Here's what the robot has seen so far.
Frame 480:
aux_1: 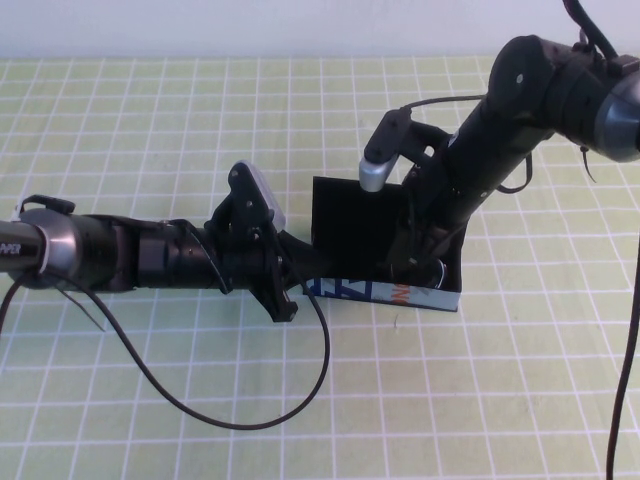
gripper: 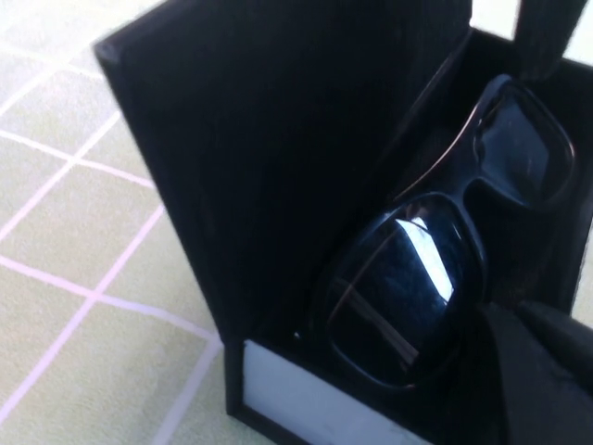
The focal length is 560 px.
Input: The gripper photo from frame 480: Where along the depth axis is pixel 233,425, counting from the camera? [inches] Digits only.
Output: 5.7
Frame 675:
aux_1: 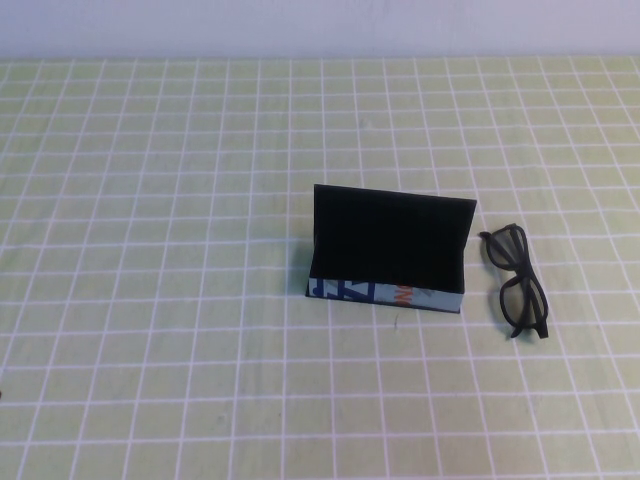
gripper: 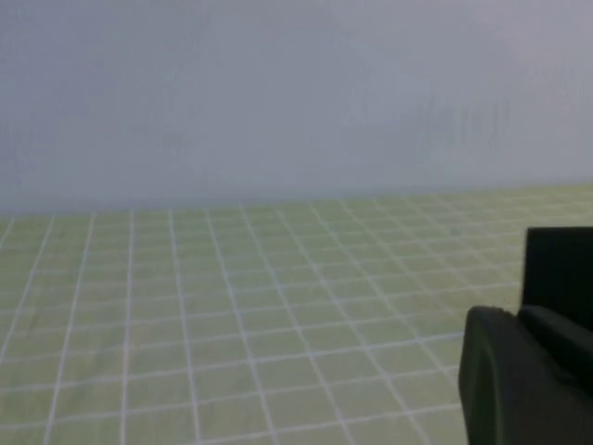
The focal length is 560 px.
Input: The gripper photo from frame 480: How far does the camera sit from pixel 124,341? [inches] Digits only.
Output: 6.2
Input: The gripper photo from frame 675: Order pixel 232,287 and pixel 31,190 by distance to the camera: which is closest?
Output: pixel 232,287
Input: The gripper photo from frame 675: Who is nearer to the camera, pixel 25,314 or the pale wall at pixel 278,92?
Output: pixel 25,314
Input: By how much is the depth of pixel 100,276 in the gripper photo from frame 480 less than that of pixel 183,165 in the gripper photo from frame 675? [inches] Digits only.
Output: 22.5
